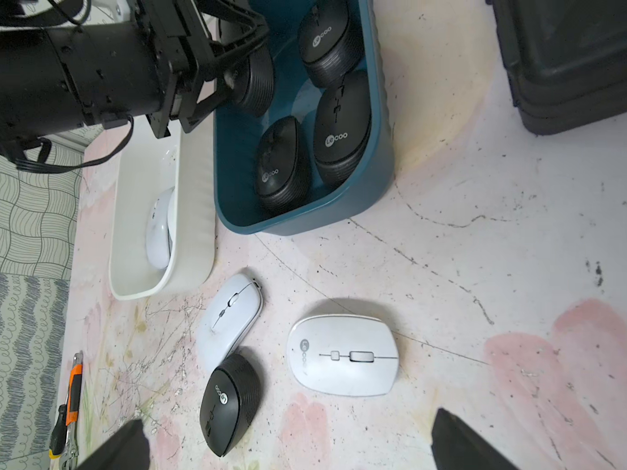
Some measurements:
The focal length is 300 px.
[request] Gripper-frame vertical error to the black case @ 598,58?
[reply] Up: 4.1 inches.
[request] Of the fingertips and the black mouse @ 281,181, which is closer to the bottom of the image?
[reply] The fingertips.
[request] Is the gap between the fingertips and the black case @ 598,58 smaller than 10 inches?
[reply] Yes.
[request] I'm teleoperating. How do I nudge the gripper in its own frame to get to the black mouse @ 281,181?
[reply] Left: 0.3 inches, up: 1.0 inches, forward: 8.6 inches.
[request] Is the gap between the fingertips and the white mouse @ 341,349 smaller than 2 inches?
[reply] No.
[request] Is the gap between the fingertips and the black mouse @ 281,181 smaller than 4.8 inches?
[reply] No.
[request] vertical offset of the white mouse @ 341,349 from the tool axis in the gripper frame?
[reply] Down: 2.6 inches.
